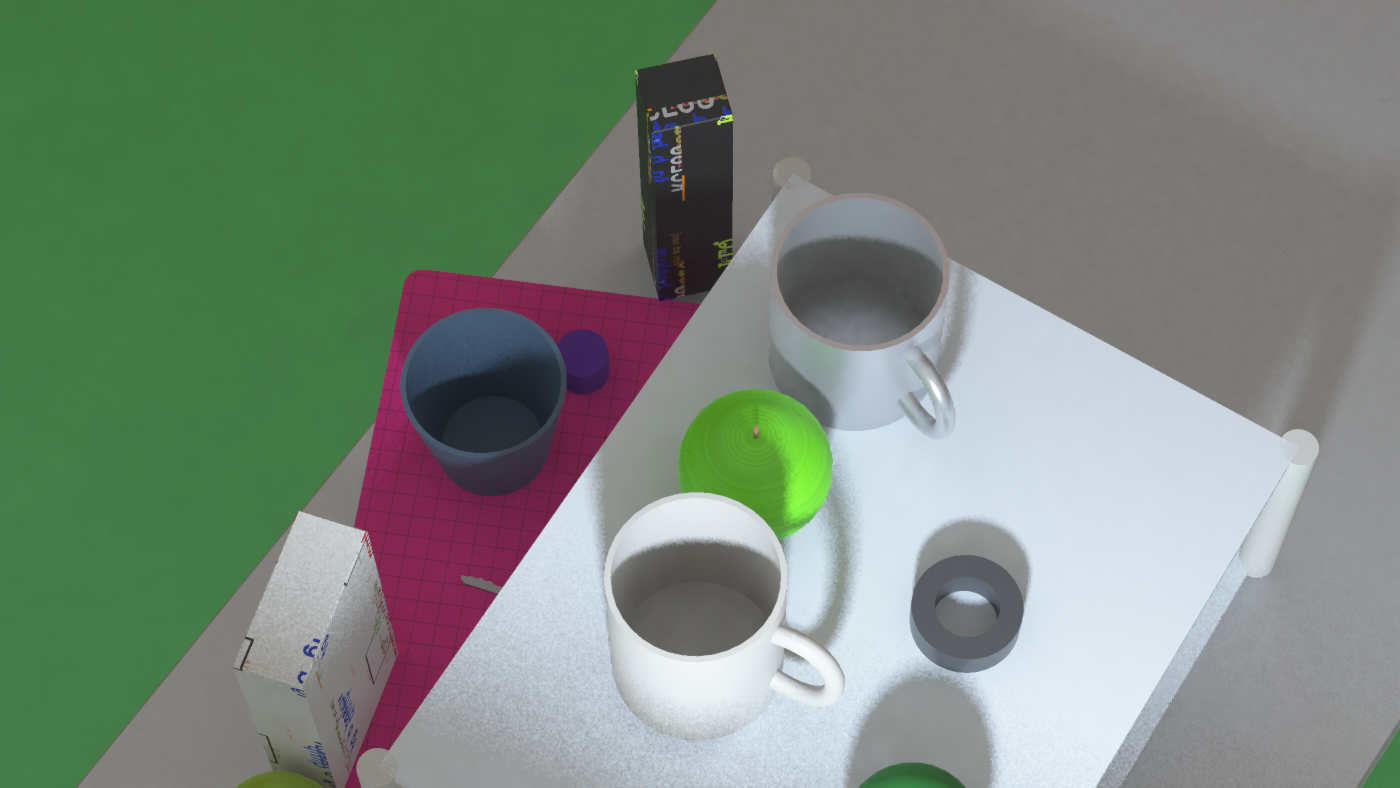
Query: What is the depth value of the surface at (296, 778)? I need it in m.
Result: 1.7 m
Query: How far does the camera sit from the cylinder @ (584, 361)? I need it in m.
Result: 1.8 m
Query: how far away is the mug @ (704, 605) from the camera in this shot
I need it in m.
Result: 1.6 m
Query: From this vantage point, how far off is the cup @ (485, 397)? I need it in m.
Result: 1.8 m
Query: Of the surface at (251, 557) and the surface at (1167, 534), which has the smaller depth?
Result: the surface at (1167, 534)
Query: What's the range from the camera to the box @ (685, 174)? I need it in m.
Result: 1.7 m
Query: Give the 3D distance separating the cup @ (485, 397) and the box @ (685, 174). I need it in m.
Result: 0.2 m
